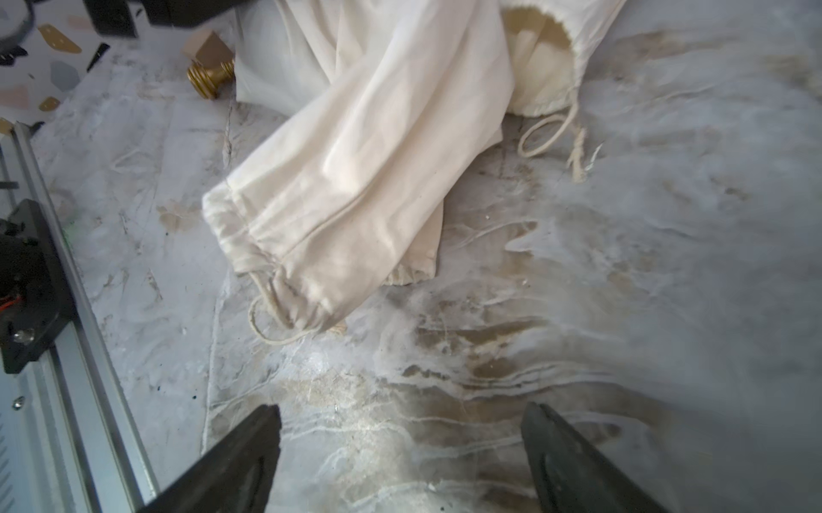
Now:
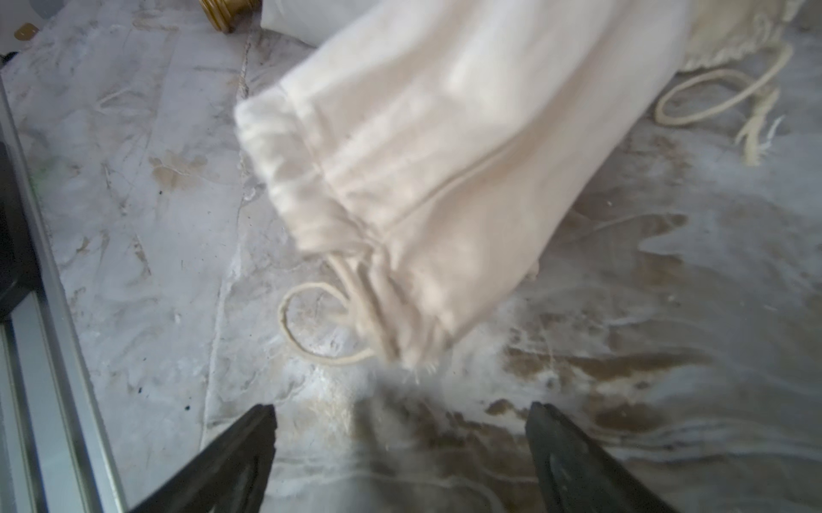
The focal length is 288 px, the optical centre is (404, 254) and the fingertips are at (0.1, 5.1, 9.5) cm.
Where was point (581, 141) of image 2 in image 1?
[422, 189]
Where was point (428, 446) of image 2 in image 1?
[363, 403]
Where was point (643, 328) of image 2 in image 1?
[505, 305]
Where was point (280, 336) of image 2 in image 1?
[259, 336]
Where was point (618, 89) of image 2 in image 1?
[444, 154]
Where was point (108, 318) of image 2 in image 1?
[131, 336]
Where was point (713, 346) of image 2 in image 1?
[549, 313]
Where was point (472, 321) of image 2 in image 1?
[347, 304]
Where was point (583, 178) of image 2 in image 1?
[424, 210]
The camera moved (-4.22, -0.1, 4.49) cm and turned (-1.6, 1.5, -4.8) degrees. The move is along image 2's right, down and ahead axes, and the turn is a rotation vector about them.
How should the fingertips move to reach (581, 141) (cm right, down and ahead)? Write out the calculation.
Same point in image 1: (422, 189)
Lens distortion: small
With the camera's turn undone = (422, 189) rotated by (1.6, -1.5, 4.8) degrees = (420, 182)
Shift in x = 420 − 581 = -161 px
Pixels from centre = 420 − 404 = 16 px
Depth = (focal length × move right − pixels from centre × move ahead) / shift = (288 × (-4.22) − 16 × 4.49) / (-161) = (-1215.36 − 71.84) / (-161) = -1287.2 / (-161) = 8.0 cm
Right of the camera ≈ 4.9 cm
Down from the camera ≈ -2.9 cm
Offset = (right, down, depth) − fingertips = (4.9, -2.9, 8.0) − (0.1, 5.1, 9.5) = (4.8, -8.0, -1.5) cm
If I closed now, would that point be between the fingertips? no
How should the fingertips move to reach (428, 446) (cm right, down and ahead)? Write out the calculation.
Same point in image 1: (363, 403)
Lens distortion: small
With the camera's turn undone = (363, 403) rotated by (1.6, -1.5, 4.8) degrees = (344, 389)
Shift in x = 344 − 428 = -84 px
Pixels from centre = 344 − 404 = -60 px
Depth = (focal length × move right − pixels from centre × move ahead) / shift = (288 × (-4.22) − (-60) × 4.49) / (-84) = (-1215.36 − (-269.4)) / (-84) = -945.96 / (-84) = 11.3 cm
Right of the camera ≈ 0.9 cm
Down from the camera ≈ 7.0 cm
Offset = (right, down, depth) − fingertips = (0.9, 7.0, 11.3) − (0.1, 5.1, 9.5) = (0.8, 1.9, 1.8) cm
If I closed now, would that point be between the fingertips? no
